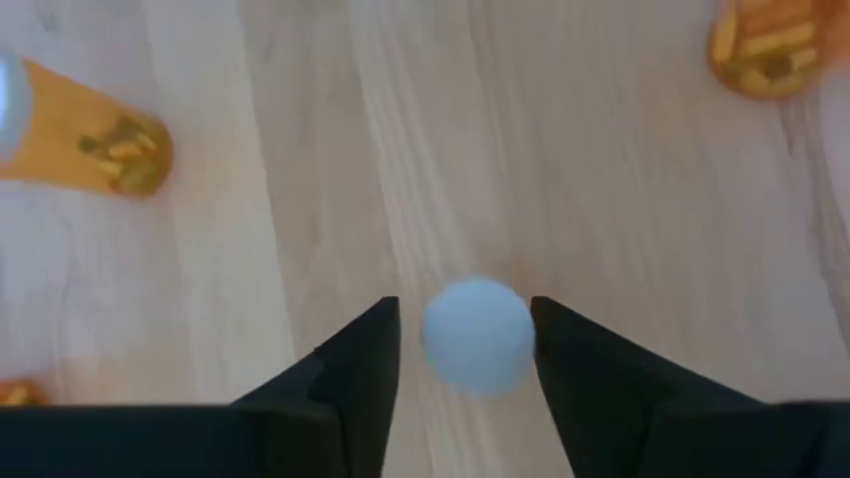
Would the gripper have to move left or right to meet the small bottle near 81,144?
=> Left
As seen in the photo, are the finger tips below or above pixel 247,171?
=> Below
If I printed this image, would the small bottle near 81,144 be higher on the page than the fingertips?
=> Yes
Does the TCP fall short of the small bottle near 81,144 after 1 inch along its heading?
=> Yes
